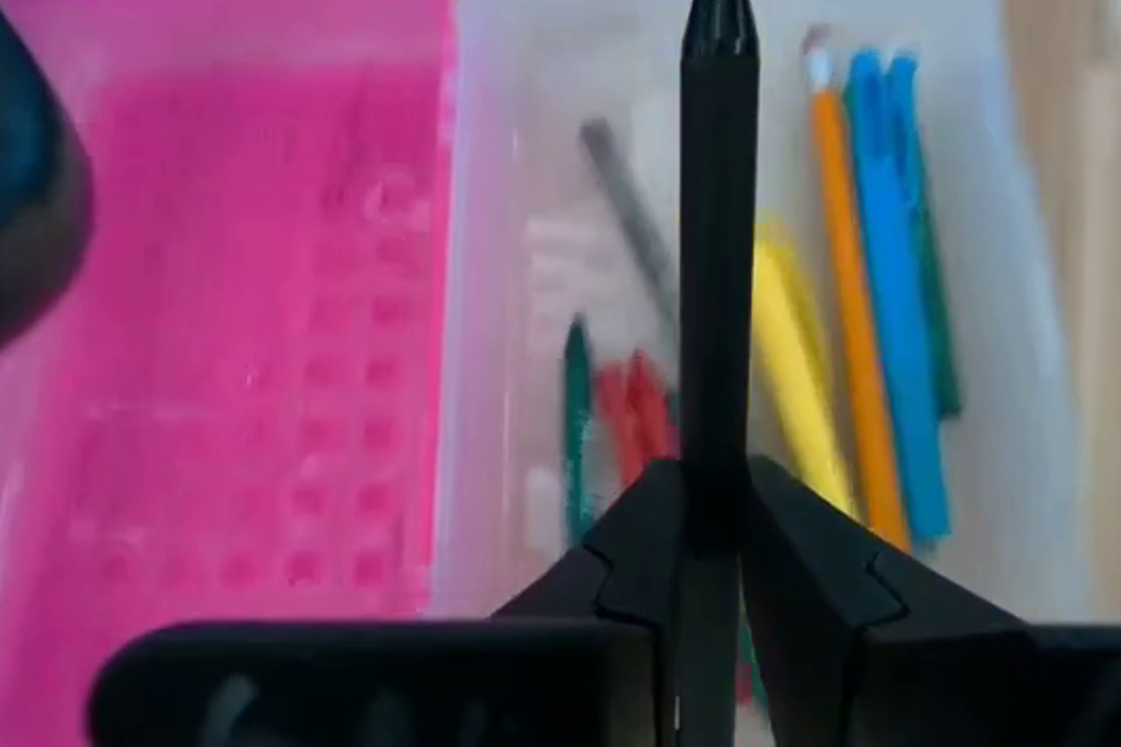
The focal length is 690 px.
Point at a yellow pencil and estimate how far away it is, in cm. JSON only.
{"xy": [877, 463], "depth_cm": 16.3}
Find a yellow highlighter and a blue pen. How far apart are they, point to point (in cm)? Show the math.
Yellow highlighter: pixel (784, 302), depth ≈ 17.3 cm
Blue pen: pixel (891, 258), depth ≈ 17.5 cm
Offset in the image plane ≈ 3.0 cm
Depth offset = 17.5 - 17.3 = 0.2 cm
Distance = sqrt(offset in the image plane^2 + depth offset^2) = sqrt(3.0^2 + 0.2^2) = 3.0 cm
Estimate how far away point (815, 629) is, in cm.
7.1
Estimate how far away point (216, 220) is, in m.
0.195
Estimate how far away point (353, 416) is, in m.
0.181
